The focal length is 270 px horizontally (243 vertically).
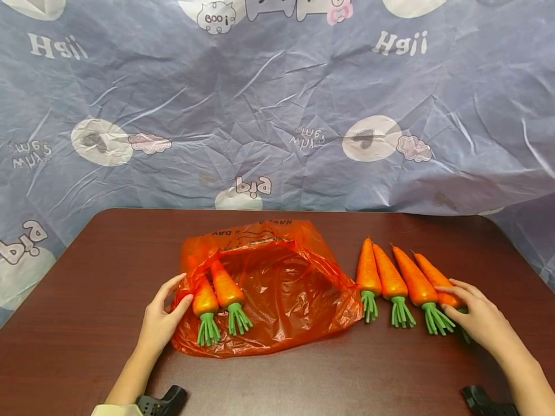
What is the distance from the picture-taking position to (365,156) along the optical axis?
0.685 m

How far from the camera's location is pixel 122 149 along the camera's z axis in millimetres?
638

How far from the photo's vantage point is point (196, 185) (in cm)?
73.0

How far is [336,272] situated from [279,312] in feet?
0.439

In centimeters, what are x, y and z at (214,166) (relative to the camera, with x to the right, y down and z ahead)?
(-15.8, -11.7, 68.2)

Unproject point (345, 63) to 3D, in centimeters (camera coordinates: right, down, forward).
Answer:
(13.0, -30.8, 53.1)

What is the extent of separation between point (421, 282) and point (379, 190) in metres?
0.296

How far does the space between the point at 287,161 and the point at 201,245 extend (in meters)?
0.306

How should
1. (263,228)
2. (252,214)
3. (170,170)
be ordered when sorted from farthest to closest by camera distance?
(252,214)
(170,170)
(263,228)

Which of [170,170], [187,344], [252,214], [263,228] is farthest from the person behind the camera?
[252,214]

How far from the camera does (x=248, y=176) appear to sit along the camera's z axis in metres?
0.711

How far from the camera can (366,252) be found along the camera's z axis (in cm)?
56.8

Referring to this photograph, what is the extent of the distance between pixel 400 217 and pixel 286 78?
47.9 cm

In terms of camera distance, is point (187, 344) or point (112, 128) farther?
point (112, 128)

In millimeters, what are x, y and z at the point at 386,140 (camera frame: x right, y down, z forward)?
(254, -174, 646)

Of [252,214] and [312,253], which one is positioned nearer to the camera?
[312,253]

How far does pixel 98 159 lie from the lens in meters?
0.649

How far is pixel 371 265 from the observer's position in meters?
0.536

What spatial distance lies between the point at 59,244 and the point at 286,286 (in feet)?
1.783

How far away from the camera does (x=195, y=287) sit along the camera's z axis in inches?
18.27

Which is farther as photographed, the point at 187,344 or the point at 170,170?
the point at 170,170

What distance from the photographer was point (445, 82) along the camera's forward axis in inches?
20.71

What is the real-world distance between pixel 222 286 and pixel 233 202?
339 mm
